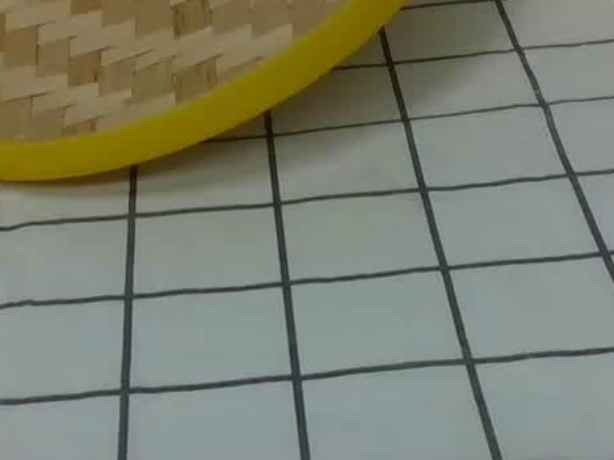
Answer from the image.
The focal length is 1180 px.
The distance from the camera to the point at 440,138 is 40.4 cm.
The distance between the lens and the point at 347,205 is 37.7 cm.
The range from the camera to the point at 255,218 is 37.1 cm.
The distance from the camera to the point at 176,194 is 38.1 cm.
